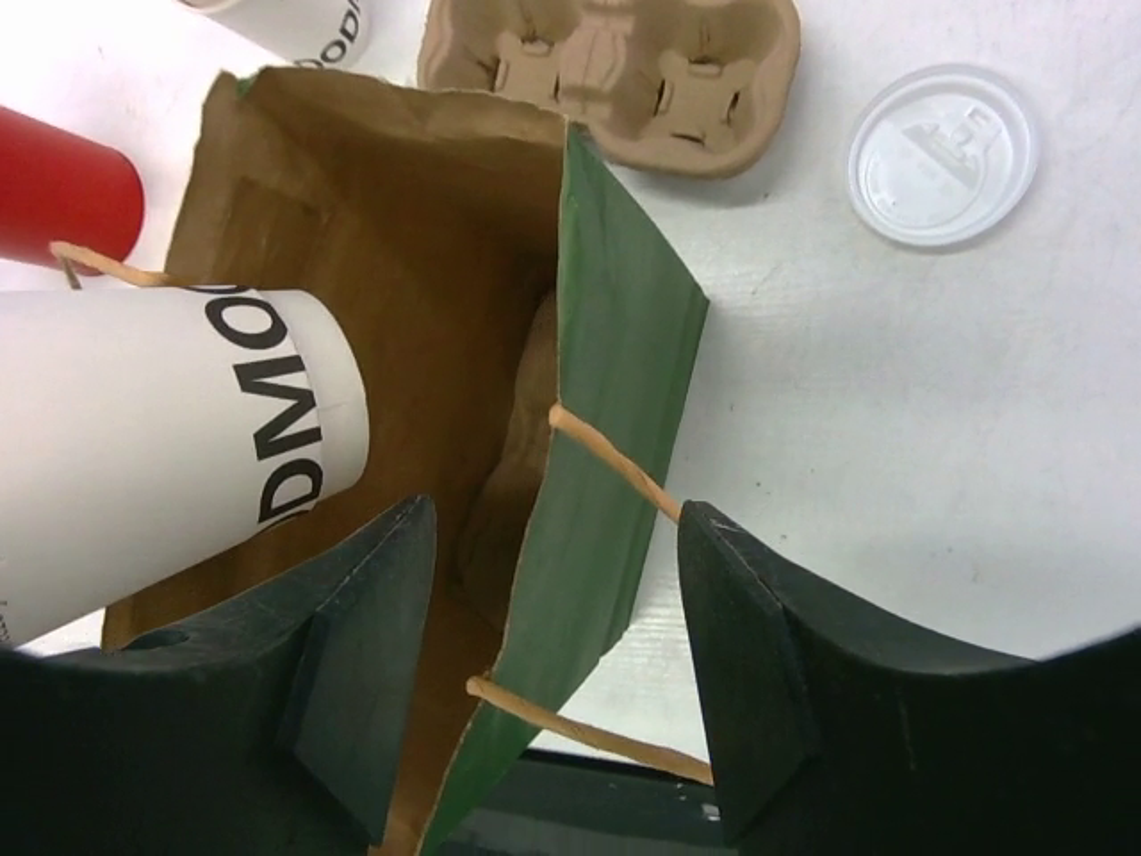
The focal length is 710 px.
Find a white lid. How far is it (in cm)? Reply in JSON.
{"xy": [945, 147], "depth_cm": 37.3}
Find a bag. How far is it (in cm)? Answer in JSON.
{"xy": [430, 213], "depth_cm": 30.1}
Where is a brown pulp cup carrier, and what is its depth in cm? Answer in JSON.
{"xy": [674, 84], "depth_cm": 40.9}
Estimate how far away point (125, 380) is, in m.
0.143
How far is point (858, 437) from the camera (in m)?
0.393
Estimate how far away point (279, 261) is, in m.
0.231
